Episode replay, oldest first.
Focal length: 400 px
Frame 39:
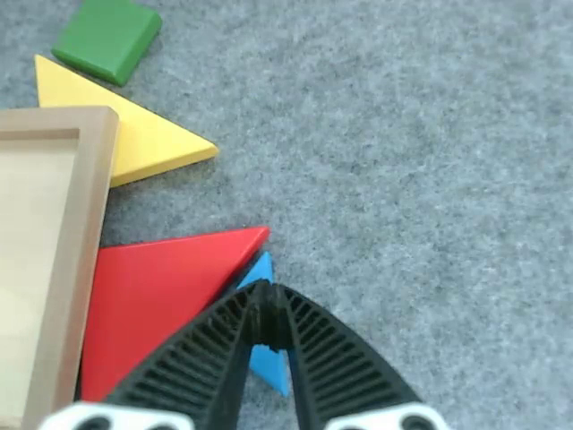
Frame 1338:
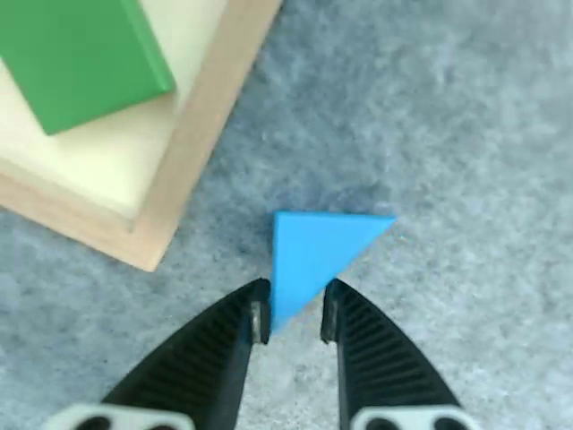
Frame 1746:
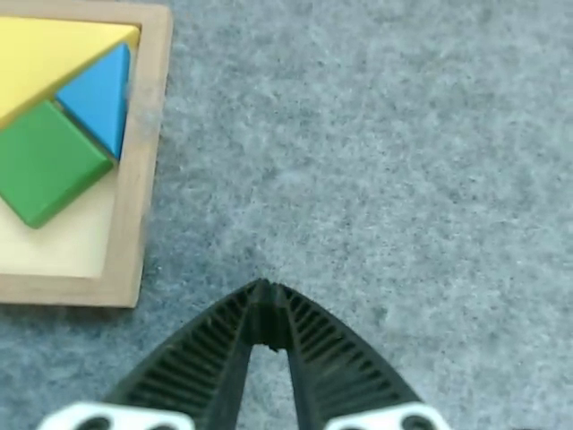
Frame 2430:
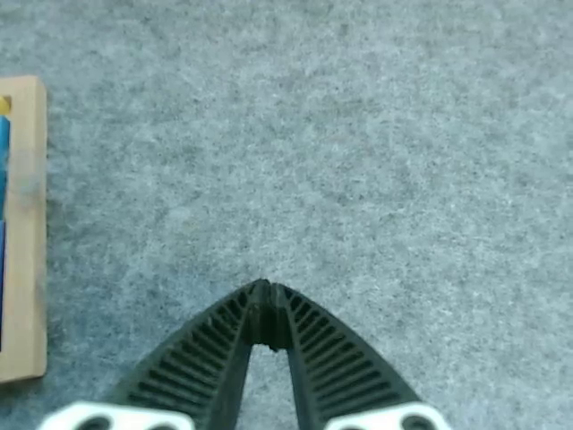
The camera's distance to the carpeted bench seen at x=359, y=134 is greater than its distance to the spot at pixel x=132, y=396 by 96 mm.
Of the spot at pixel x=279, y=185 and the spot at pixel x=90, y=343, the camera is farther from the spot at pixel x=279, y=185.
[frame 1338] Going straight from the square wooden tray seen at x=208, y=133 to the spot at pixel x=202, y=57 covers 18 mm.
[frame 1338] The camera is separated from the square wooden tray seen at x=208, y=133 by 102 mm.
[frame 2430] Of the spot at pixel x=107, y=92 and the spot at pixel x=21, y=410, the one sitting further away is the spot at pixel x=107, y=92.
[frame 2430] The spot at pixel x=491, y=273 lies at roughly 160 mm from the camera.
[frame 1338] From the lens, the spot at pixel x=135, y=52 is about 92 mm away.
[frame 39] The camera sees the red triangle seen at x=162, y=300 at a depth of 137 mm.
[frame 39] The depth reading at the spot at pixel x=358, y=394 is 82 mm.
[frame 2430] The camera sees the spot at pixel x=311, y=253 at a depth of 159 mm.
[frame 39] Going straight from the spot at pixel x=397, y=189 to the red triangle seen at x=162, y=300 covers 93 mm.
